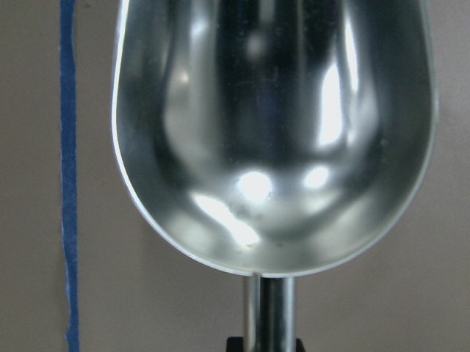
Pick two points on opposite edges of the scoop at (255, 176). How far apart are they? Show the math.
True size ≈ 12.3 cm
Opposite edges: (123, 176), (422, 176)
Size in pixels = 422 − 123 = 299 px
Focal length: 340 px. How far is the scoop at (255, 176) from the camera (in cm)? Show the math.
Depth = focal length × true size ÷ size in pixels = 340 × 12.3 ÷ 299 = 14.0 cm
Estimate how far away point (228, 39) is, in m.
0.146
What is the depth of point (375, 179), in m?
0.142
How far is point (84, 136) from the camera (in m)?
0.218
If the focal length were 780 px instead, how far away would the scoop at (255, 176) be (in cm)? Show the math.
Depth = focal length × true size ÷ size in pixels = 780 × 12.3 ÷ 299 = 32.1 cm
